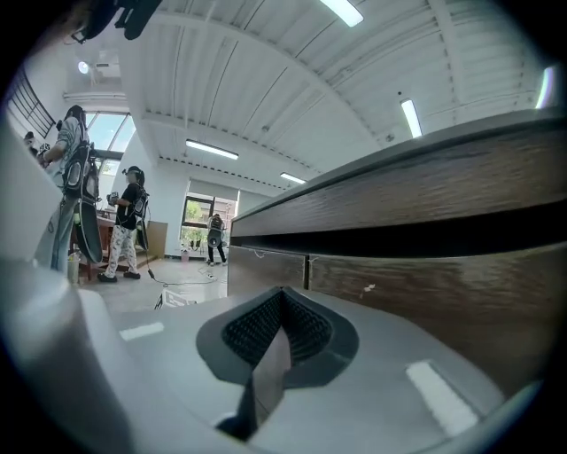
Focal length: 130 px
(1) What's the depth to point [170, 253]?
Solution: around 3.27 m
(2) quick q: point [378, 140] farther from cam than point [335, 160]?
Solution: no
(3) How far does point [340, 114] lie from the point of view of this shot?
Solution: around 1.96 m
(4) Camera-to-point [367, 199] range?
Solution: around 0.11 m
